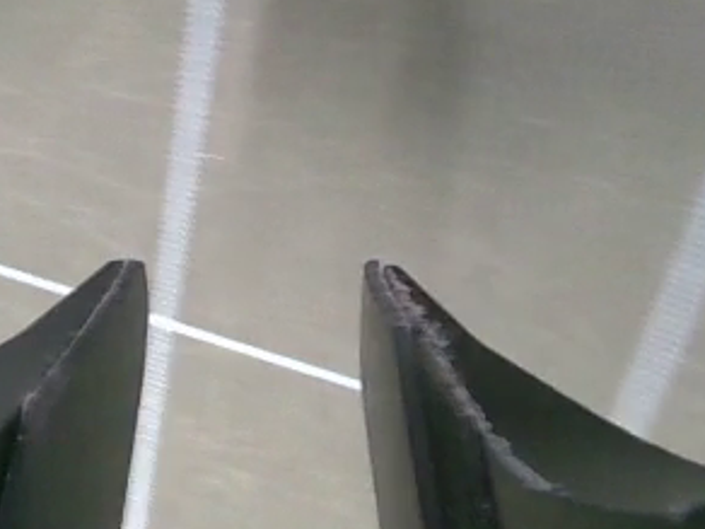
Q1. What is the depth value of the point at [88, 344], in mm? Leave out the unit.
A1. 103

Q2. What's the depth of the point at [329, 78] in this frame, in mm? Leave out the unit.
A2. 194

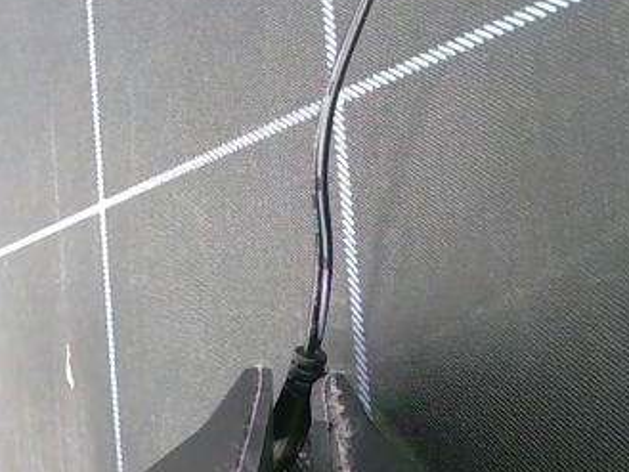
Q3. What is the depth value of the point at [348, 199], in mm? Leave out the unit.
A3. 159

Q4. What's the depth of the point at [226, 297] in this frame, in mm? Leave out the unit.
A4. 188

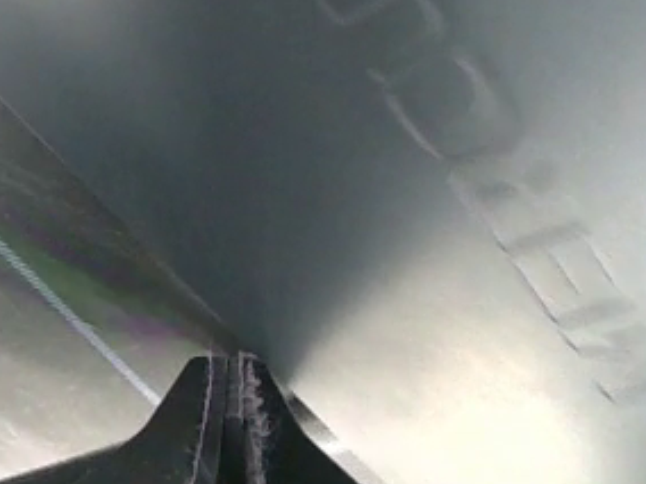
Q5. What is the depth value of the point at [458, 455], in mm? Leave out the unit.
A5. 189

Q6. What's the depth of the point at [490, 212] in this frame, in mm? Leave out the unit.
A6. 143

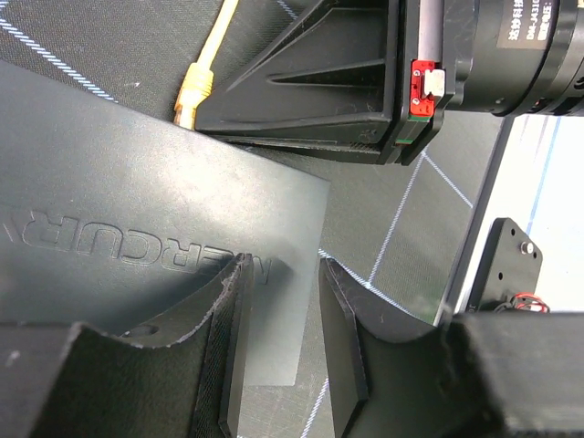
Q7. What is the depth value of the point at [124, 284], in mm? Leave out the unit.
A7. 129

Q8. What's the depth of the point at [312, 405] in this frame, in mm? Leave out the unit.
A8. 200

